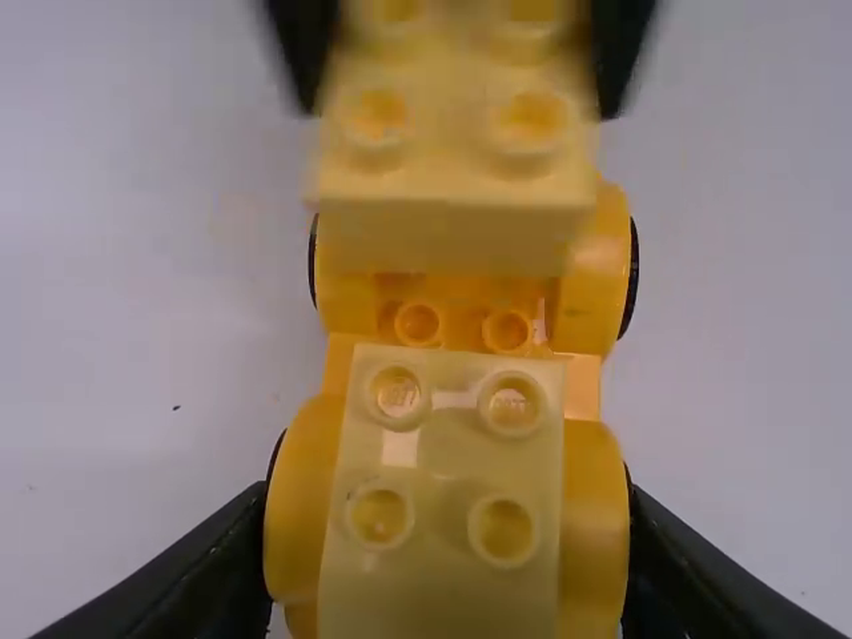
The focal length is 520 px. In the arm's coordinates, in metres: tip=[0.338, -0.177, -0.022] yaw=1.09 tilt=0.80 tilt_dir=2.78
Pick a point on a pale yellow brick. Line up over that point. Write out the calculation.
Pale yellow brick: pixel (453, 486)
Going straight down, the gripper lands at: (440, 513)
Gap right in the picture ~ 0.006 m
Gap up in the picture ~ 0.004 m
Picture right, in the arm's axes = (cos(yaw), sin(yaw)) = (cos(1.09), sin(1.09)) = (0.462, 0.887)
Picture up, in the arm's axes = (-sin(yaw), cos(yaw)) = (-0.887, 0.462)
Move = gap right * picture right + gap up * picture up = 0.006 * (0.462, 0.887) + 0.004 * (-0.887, 0.462) = (-0.001, 0.007) m
Target = tip + move = (0.338, -0.177) + (-0.001, 0.007) = (0.337, -0.170) m
Distance to move = sqrt((-0.001)**2 + 0.007**2) = 0.007 m
Lined up before the move (within 0.02 m)? 0.007 < 0.02, so yes
